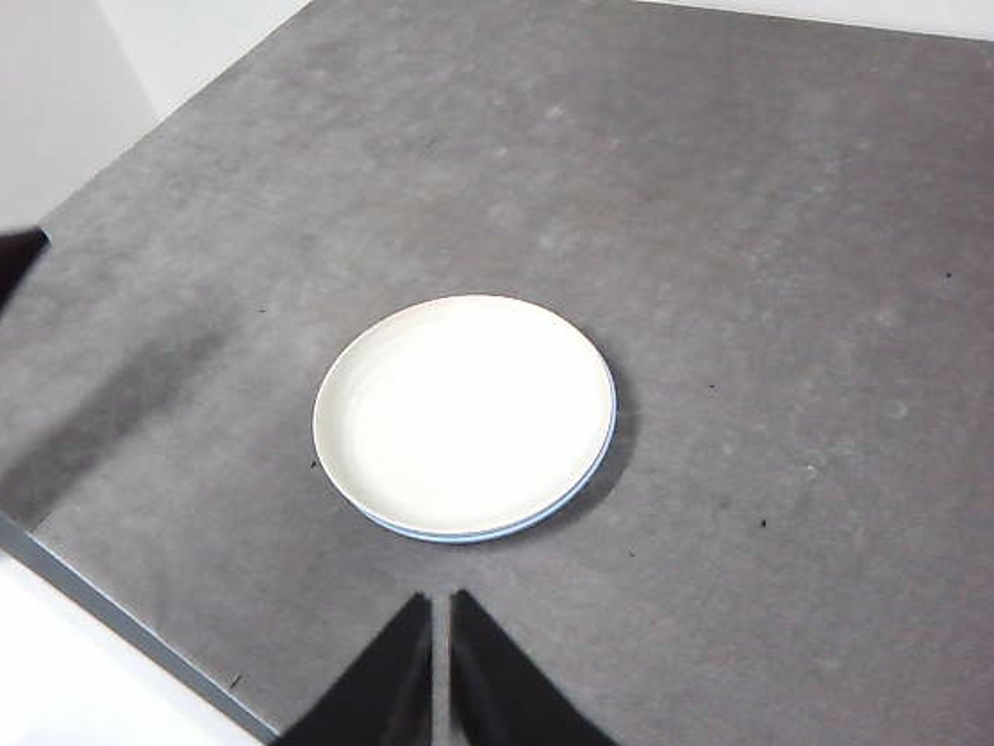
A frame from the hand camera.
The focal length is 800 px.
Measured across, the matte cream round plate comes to 19cm.
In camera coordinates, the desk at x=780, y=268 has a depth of 58cm.
